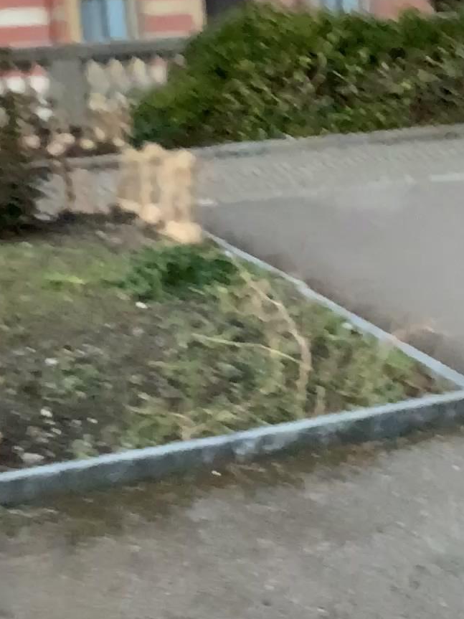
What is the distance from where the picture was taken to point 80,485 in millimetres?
3413

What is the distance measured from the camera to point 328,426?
348 centimetres

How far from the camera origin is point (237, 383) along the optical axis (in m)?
4.06

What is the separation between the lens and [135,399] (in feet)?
13.0

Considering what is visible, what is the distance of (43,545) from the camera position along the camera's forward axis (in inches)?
122
